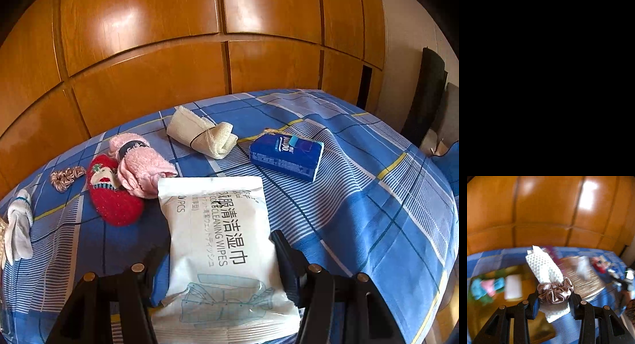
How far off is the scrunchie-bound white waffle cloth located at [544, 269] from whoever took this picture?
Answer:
11.1 centimetres
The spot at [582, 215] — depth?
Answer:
46.9 centimetres
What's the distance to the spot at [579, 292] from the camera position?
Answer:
18.5 centimetres
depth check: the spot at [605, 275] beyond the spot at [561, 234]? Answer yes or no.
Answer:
no
